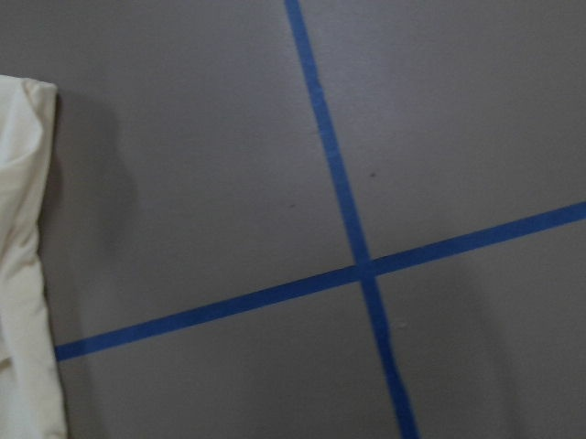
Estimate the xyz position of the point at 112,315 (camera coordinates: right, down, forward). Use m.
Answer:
(-0.117, 0.063, 0.272)

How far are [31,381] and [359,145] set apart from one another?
0.814 ft

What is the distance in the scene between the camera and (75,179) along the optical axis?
294mm

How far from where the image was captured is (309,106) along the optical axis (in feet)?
0.940

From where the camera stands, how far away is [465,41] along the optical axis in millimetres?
283

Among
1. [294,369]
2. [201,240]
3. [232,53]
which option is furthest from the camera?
[232,53]

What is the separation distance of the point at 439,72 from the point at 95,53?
0.247 meters

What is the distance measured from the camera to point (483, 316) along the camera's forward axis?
0.816 ft

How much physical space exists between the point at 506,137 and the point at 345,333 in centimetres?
15.9

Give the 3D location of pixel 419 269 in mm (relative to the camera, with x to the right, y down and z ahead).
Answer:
(76, 31, 258)

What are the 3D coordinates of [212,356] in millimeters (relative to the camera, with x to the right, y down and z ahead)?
(-50, 85, 261)

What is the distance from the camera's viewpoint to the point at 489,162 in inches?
10.46

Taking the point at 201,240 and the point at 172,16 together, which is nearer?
the point at 201,240

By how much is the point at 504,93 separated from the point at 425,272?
0.127m

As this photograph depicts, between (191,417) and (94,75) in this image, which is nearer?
(191,417)

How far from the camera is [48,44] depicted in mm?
320

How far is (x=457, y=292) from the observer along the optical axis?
253 millimetres

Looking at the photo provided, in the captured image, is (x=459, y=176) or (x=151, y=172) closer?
(x=459, y=176)

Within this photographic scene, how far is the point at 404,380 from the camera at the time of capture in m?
0.247

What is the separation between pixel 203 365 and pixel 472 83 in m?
0.249

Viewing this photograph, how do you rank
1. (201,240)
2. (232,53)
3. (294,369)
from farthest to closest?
1. (232,53)
2. (201,240)
3. (294,369)

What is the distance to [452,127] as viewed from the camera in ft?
0.894

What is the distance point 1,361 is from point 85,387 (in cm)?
5.6
